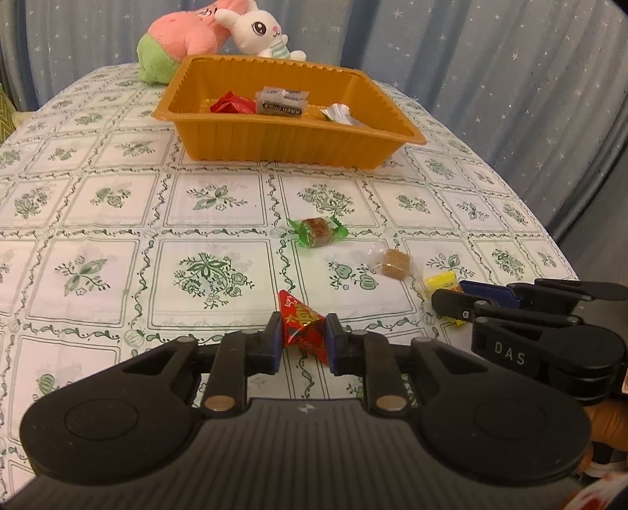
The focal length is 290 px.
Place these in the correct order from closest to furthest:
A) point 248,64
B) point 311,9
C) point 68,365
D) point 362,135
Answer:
point 68,365 → point 362,135 → point 248,64 → point 311,9

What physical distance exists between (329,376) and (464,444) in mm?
126

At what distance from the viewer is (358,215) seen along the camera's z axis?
0.268 metres

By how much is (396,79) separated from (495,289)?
2.550 feet

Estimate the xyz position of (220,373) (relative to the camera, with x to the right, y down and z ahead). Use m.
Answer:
(-0.023, 0.034, 0.072)

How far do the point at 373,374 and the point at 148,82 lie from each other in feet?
1.845

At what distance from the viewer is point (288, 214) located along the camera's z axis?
0.249m

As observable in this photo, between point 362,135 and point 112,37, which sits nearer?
point 362,135

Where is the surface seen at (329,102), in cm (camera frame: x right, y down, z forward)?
(3.5, -22.6, 41.5)

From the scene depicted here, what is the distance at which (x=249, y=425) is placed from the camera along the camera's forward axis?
5.3cm

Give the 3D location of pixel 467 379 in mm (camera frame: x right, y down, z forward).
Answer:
(42, 35, 63)

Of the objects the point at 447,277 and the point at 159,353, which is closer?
the point at 159,353

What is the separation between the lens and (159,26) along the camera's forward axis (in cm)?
33.8

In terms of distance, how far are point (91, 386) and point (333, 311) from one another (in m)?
0.157

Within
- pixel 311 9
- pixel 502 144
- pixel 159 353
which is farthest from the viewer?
pixel 502 144

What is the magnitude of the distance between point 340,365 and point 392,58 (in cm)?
86.3

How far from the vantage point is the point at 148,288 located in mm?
173

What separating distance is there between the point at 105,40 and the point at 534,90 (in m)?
1.454

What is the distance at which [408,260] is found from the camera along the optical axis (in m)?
0.227

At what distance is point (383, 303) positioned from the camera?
206 mm

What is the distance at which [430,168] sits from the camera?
377 mm

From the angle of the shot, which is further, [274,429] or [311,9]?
[311,9]

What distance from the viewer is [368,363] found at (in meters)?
0.080
